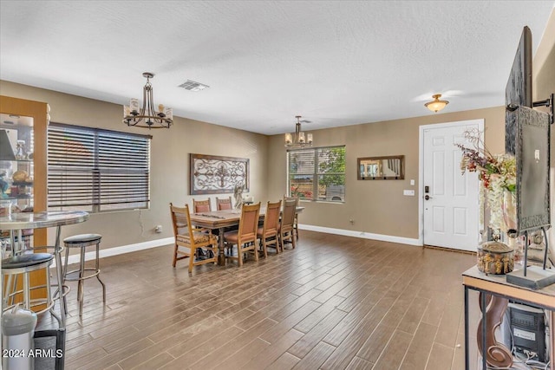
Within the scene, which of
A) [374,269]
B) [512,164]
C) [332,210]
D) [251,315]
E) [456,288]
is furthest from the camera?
[332,210]

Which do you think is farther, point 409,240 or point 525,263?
point 409,240

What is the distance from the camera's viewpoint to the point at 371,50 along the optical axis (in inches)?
108

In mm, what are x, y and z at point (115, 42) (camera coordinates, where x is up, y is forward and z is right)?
(1329, 2568, -1512)

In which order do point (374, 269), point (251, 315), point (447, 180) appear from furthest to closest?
point (447, 180)
point (374, 269)
point (251, 315)

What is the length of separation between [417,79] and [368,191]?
9.81 ft

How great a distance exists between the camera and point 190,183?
586cm

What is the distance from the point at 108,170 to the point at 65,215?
2.82m

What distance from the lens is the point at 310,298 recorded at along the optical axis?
3.01m

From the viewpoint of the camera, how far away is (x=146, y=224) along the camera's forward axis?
5.14 metres

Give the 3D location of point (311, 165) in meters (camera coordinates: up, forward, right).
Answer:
(0.49, 7.10, 0.88)

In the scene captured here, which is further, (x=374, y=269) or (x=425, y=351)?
(x=374, y=269)

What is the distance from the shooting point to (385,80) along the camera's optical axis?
3.51 m

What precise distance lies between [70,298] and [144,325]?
120 centimetres

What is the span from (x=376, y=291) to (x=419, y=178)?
121 inches

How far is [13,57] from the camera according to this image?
2898 mm

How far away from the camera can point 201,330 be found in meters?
2.36

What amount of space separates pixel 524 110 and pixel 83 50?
3.58 m

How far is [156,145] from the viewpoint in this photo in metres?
5.29

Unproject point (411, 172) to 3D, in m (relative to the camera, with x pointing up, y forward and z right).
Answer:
(0.24, 5.51, 2.69)

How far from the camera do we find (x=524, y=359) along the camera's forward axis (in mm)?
1931

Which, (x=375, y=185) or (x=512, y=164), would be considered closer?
(x=512, y=164)

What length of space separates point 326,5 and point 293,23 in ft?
1.07
